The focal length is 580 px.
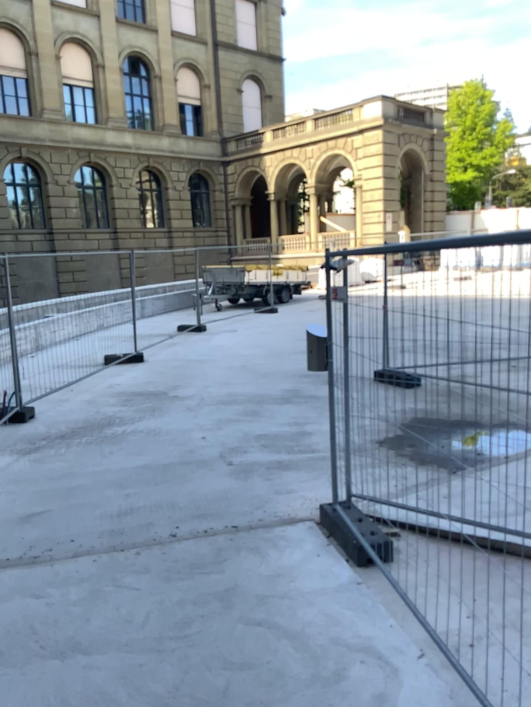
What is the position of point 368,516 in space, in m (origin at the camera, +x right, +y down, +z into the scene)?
(0.76, 1.26, 4.28)

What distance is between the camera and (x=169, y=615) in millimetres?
2988

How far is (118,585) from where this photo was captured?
3.35 meters

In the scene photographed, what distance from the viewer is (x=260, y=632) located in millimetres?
2777

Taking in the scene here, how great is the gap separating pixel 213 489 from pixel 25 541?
1550 millimetres

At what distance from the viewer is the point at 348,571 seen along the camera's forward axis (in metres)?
3.41

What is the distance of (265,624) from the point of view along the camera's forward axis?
2850mm

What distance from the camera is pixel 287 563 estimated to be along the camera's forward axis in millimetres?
3539

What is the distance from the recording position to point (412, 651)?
2543 mm

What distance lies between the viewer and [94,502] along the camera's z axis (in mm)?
4770

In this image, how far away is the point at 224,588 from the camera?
3254 mm

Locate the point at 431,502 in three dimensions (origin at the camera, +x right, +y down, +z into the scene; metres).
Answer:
(1.26, 1.18, 4.39)

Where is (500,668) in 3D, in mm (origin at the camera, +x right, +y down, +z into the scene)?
(1084, 1482, 2670)

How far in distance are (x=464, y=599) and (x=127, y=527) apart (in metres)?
2.34
